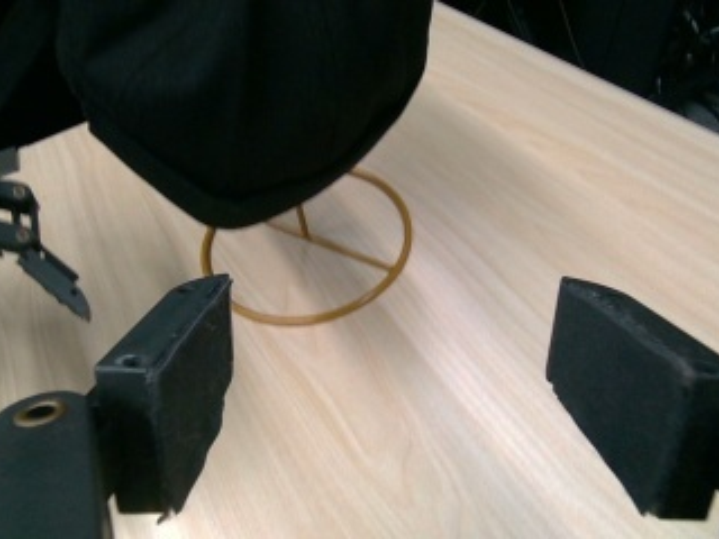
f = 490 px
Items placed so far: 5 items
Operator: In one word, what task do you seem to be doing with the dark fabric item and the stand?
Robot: Hanging
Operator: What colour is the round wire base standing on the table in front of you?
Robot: Golden yellow
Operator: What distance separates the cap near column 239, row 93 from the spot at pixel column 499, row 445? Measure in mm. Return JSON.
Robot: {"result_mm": 215}
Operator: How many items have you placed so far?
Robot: You have placed 5 items so far.
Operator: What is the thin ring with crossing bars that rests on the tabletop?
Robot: It is the round wire base of a stand.
